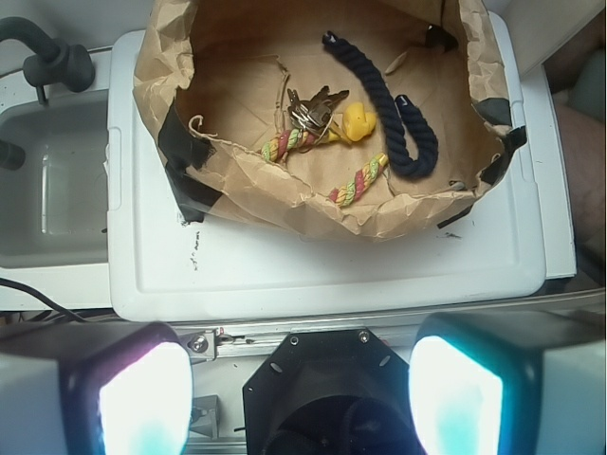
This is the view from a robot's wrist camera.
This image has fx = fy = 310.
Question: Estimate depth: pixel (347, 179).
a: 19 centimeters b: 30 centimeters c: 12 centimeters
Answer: b

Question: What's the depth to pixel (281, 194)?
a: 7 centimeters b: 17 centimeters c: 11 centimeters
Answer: b

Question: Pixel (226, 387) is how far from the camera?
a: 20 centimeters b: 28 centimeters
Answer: b

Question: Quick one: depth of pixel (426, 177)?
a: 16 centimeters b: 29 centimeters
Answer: b

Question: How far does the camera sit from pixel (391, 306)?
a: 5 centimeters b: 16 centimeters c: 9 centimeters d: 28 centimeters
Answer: d

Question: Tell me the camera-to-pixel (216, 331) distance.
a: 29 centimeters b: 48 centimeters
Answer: a

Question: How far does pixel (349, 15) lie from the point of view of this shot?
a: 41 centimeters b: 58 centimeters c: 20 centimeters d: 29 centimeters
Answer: d

